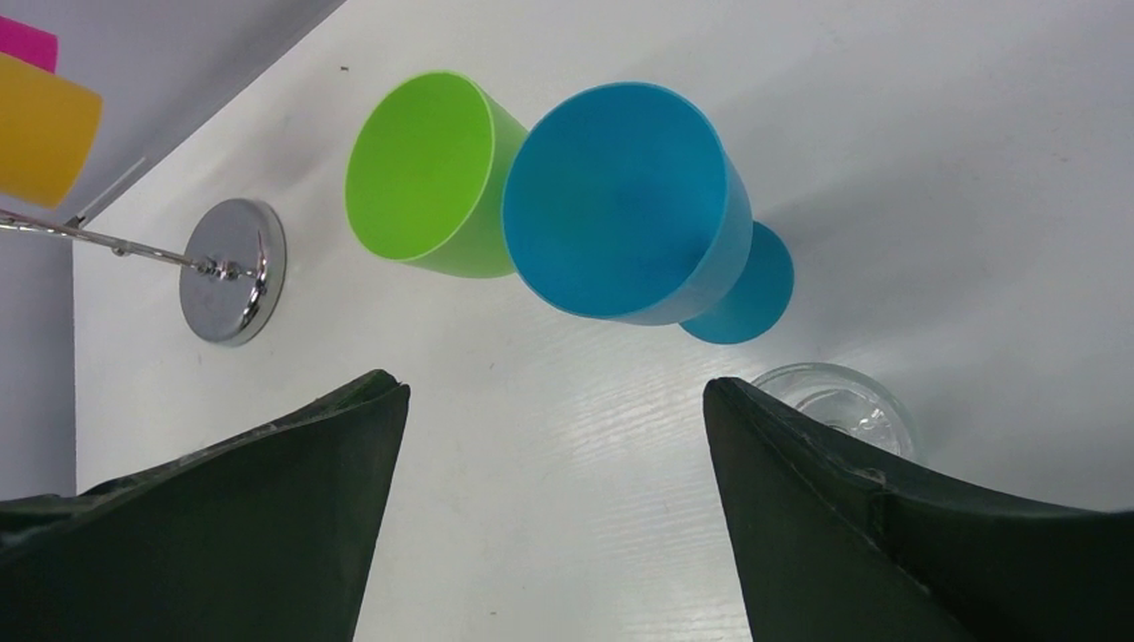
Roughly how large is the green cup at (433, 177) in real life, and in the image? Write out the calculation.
True size ≈ 8.4 cm
Opposite edges: (426, 267), (443, 72)
Apparent size = √((443 − 426)² + (267 − 72)²) = 196 px
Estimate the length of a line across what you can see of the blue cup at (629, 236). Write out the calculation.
True size ≈ 7.6 cm
Opposite edges: (537, 293), (736, 172)
Apparent size = √((736 − 537)² + (293 − 172)²) = 233 px
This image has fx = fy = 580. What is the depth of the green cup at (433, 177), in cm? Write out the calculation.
Distance = focal length × true size / apparent size = 580 × 8.4 / 196 = 24.9 cm
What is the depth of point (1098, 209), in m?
0.26
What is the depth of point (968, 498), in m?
0.07
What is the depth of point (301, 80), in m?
0.57
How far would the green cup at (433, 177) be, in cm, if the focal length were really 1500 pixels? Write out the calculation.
Distance = focal length × true size / apparent size = 1500 × 8.4 / 196 = 64.3 cm
